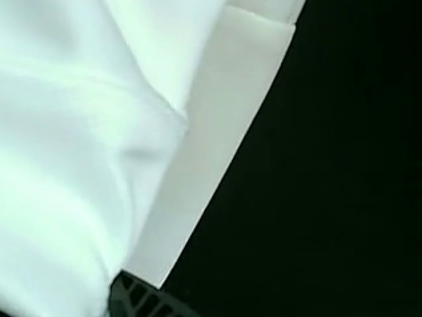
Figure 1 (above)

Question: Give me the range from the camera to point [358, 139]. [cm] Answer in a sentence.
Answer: Relative to the camera, point [358, 139] sits at a depth of 18.4 cm.

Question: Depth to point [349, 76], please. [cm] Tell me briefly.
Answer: Point [349, 76] appears at a camera distance of 17.8 cm.

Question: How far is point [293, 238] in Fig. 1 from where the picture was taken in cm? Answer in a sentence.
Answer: Looking through the camera, point [293, 238] in Fig. 1 is about 19.3 cm away.

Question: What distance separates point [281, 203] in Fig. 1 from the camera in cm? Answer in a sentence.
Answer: The camera's distance to point [281, 203] in Fig. 1 comes out to 18.9 cm.

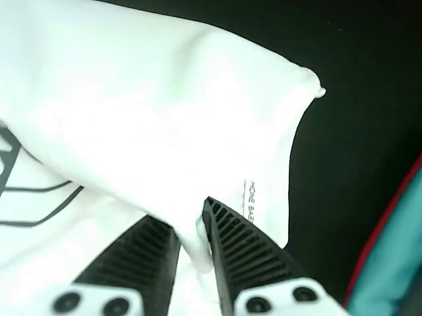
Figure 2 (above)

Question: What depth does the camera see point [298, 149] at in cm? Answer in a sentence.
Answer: Judging by eye, point [298, 149] is 19.9 cm from the camera.

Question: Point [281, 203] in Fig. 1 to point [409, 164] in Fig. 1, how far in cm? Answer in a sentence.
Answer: The estimated distance from point [409, 164] in Fig. 1 to point [281, 203] in Fig. 1 is 3.8 cm.

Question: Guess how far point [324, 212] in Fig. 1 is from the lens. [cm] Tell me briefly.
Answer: The camera depth at point [324, 212] in Fig. 1 is 19.0 cm.

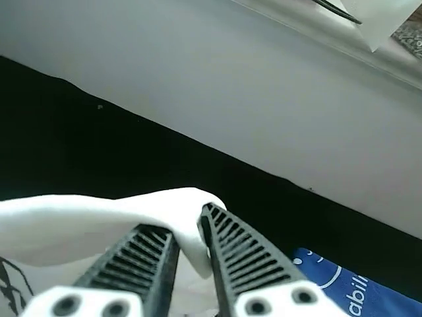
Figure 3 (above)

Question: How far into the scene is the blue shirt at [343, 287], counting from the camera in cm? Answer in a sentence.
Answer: In camera coordinates, the blue shirt at [343, 287] has a depth of 35.4 cm.

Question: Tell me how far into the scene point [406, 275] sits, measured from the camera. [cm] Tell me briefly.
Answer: Along the camera's viewing axis, point [406, 275] is 47.1 cm out.

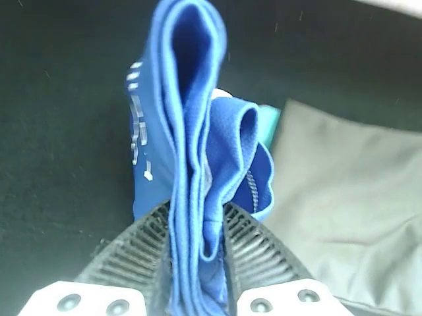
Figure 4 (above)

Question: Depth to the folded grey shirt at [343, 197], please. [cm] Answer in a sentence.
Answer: The camera's distance to the folded grey shirt at [343, 197] comes out to 25.3 cm.

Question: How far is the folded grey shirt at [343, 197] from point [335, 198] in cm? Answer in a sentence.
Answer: The 3D distance between the folded grey shirt at [343, 197] and point [335, 198] comes to 0.8 cm.

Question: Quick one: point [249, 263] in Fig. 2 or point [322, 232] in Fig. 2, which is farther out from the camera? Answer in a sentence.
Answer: Comparing how far point [322, 232] in Fig. 2 and point [249, 263] in Fig. 2 are from the camera, the farther is point [322, 232] in Fig. 2.

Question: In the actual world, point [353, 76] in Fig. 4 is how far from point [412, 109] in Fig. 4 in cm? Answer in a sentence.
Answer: The direct distance between point [353, 76] in Fig. 4 and point [412, 109] in Fig. 4 works out to 7.7 cm.

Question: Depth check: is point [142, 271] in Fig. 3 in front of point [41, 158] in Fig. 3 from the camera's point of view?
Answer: Yes

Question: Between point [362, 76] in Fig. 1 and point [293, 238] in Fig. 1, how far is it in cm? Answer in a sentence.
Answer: A string stretched from point [293, 238] in Fig. 1 to point [362, 76] in Fig. 1 would measure 5.2 cm.

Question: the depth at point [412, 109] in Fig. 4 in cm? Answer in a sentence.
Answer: Point [412, 109] in Fig. 4 lies at roughly 33.1 cm from the camera.

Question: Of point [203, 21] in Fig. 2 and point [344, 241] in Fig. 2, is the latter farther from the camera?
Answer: Yes

